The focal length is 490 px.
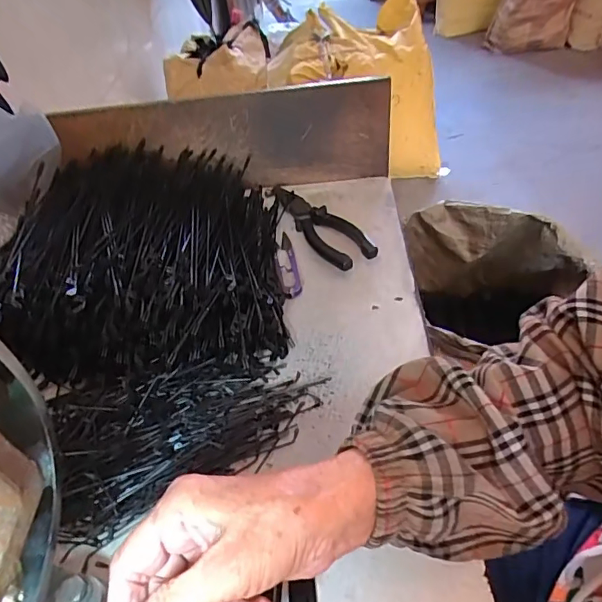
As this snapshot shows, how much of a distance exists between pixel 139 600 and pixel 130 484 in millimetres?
113

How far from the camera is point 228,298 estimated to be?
16.42 inches

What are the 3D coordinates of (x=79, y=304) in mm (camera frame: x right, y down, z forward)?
(-179, 3, 398)

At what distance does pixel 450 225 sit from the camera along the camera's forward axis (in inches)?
32.27

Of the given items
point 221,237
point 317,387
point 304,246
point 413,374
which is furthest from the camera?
point 304,246

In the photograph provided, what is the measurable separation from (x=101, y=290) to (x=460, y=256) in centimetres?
61.6

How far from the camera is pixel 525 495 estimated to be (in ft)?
0.86

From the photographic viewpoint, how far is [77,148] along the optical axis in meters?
0.58

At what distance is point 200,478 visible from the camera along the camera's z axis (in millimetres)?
250

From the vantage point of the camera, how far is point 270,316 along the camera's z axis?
16.56 inches

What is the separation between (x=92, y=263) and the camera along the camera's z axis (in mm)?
423

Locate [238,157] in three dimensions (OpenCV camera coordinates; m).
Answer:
(-0.075, -0.171, 0.597)

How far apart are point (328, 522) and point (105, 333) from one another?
24.5cm

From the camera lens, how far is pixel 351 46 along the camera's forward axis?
1.46 m

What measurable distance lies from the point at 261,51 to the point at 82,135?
115.7 cm

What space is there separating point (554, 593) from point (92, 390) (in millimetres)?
383

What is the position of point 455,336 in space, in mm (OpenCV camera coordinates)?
(195, 45, 623)

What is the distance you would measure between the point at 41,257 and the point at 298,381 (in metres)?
0.25

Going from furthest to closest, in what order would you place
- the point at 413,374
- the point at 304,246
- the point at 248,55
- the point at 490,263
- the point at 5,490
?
1. the point at 248,55
2. the point at 490,263
3. the point at 304,246
4. the point at 413,374
5. the point at 5,490

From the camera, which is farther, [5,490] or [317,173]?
[317,173]

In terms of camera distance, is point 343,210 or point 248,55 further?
point 248,55

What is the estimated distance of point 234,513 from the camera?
0.23m

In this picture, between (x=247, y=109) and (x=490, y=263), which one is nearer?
(x=247, y=109)
